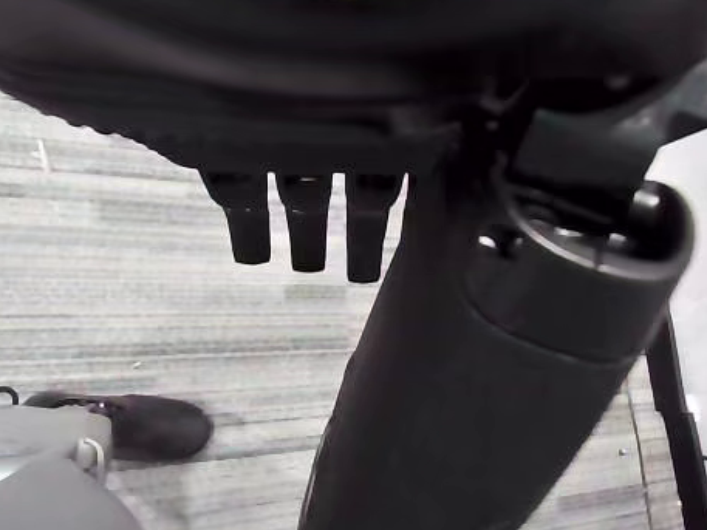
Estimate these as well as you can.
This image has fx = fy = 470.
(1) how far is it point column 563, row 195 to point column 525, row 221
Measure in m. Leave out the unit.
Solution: 0.006
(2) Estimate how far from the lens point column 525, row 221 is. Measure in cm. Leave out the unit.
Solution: 6.1
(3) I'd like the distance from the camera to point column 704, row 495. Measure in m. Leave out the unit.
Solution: 0.719
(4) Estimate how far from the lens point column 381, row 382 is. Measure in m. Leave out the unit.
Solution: 0.084
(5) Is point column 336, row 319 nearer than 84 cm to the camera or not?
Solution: Yes
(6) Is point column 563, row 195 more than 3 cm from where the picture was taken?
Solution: Yes
